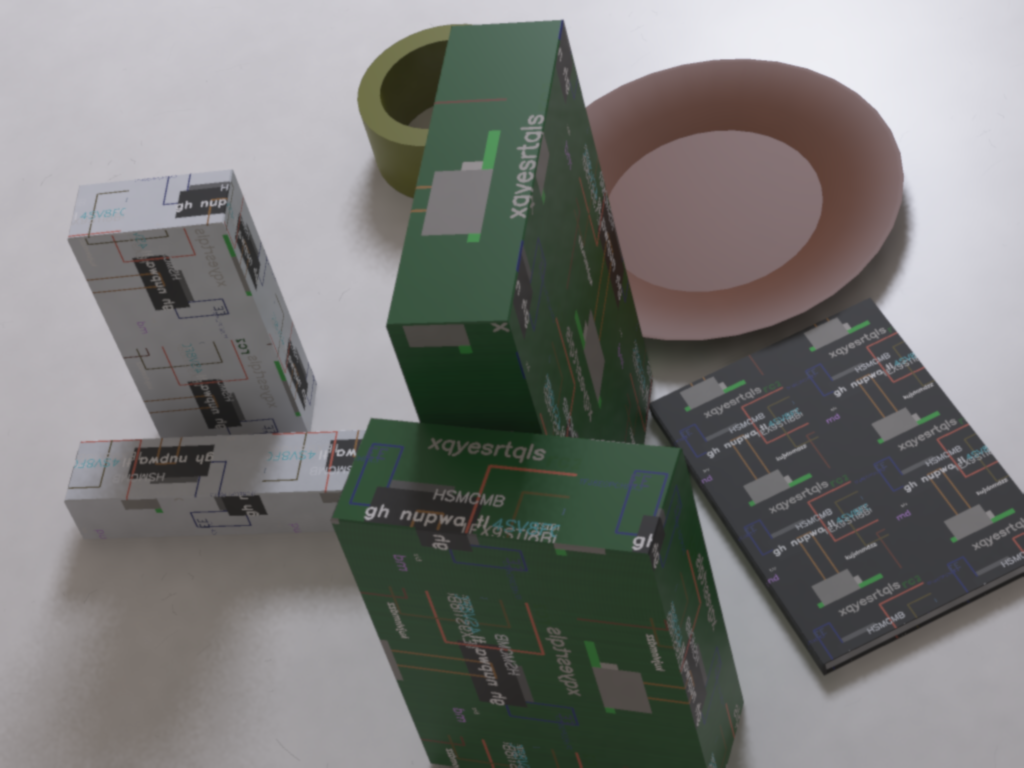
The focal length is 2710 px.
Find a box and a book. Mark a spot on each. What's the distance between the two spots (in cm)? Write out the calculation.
Box: at (210, 484), depth ~ 145.7 cm
Book: at (849, 484), depth ~ 140.3 cm
Gap across the image ~ 33.7 cm
Depth gap = 145.7 - 140.3 = 5.4 cm
Distance = sqrt(gap across the image**2 + depth gap**2) = sqrt(33.7**2 + 5.4**2) = 34.1 cm
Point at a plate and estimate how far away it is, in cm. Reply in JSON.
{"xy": [742, 192], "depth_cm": 156.2}
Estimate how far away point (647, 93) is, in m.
1.616
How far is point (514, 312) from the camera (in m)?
1.181
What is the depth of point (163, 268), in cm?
141.0
